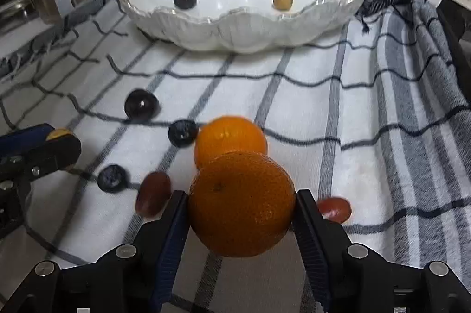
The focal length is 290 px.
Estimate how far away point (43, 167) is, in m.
0.125
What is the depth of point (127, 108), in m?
0.215
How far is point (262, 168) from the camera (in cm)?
11.2
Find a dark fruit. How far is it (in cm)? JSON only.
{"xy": [155, 190], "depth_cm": 16.5}
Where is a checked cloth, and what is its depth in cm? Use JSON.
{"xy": [366, 117], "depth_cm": 20.4}
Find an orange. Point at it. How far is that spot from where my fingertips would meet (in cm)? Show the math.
Where the fingertips would meet: pixel (243, 198), depth ≈ 12.9 cm
Orange: pixel (242, 195), depth ≈ 10.4 cm
Ahead = object depth − fingertip depth = 10.4 − 12.9 = -2.5 cm
Right of the fingertips ≈ 0.0 cm
Down from the fingertips ≈ -0.8 cm
Straight-line distance = √(ahead² + right² + down²) = √((-2.5)² + 0.0² + (-0.8)²) = 2.6 cm
